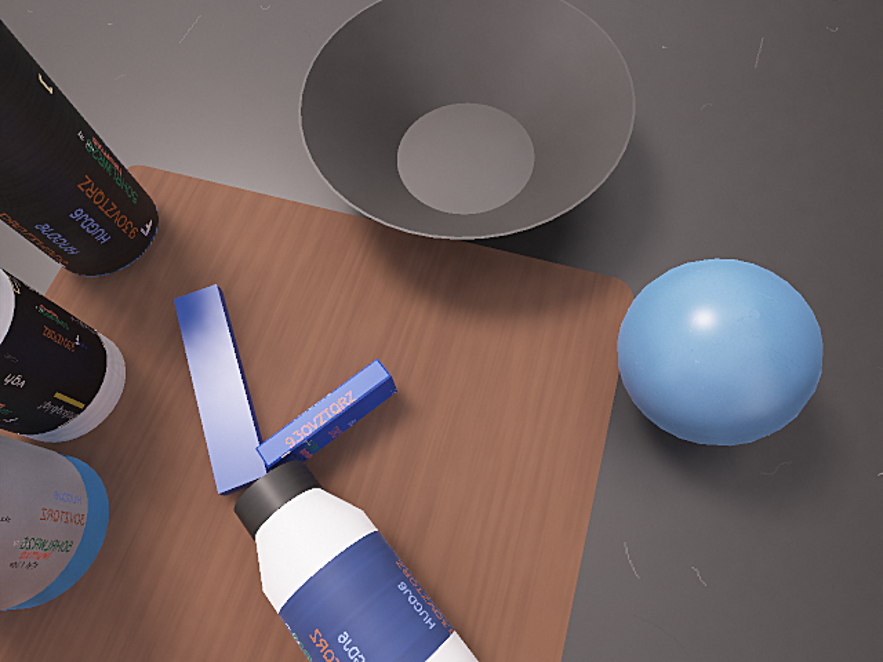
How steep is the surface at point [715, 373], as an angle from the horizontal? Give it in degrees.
37°.

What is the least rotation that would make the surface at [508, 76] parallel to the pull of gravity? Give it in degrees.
43°.

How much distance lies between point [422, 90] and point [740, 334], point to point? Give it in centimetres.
20.5 cm.

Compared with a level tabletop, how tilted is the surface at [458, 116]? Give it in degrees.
0°.

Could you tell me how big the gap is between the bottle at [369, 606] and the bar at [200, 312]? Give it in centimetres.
0.9 cm.

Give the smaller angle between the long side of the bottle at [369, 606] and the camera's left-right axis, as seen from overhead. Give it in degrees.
50°.

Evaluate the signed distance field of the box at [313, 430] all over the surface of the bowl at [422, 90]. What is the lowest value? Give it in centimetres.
5.2 cm.

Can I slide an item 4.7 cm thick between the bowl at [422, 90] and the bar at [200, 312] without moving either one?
Yes.

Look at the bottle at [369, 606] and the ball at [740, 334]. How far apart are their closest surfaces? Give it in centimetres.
10.2 cm.

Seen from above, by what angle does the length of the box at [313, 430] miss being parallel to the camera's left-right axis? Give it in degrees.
38°.

